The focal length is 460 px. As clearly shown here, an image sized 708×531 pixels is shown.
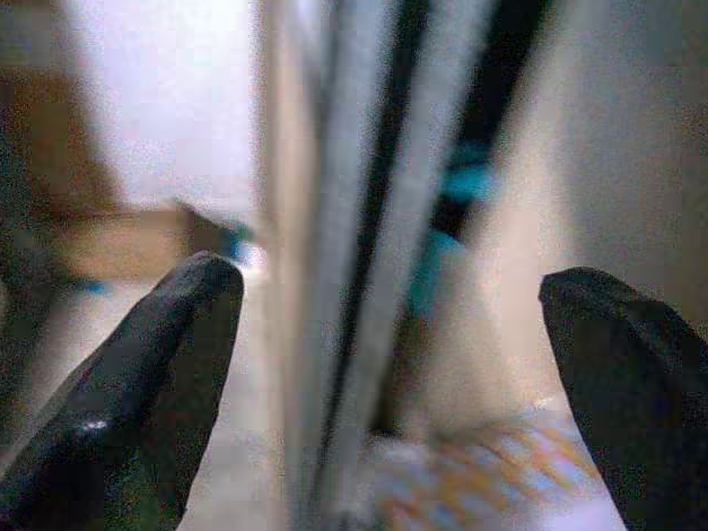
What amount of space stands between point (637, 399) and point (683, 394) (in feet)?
0.03

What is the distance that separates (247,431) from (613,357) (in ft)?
3.08

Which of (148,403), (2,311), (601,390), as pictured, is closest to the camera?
(148,403)

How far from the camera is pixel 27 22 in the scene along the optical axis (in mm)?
926

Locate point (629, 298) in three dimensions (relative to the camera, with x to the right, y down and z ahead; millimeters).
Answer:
(47, 6, 78)

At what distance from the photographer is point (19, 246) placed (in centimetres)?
88.1

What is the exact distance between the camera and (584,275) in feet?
0.30

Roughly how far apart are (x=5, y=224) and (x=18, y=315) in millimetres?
176

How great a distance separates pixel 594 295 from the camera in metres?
0.08

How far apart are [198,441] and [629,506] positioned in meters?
0.07

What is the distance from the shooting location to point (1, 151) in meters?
0.82

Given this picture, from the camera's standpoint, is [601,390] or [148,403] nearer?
[148,403]

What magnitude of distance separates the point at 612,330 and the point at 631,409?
0.042 feet

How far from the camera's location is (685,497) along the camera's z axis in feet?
0.21

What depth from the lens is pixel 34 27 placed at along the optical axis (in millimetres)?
934

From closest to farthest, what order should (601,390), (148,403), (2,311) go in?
(148,403) < (601,390) < (2,311)

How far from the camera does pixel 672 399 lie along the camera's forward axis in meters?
0.06

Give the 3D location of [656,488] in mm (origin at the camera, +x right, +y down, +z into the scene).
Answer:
(45, 33, 68)

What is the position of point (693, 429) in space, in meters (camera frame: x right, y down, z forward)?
(0.045, 0.022, 0.061)

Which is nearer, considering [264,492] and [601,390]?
[601,390]

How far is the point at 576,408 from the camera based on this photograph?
0.299ft

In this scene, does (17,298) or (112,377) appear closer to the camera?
(112,377)
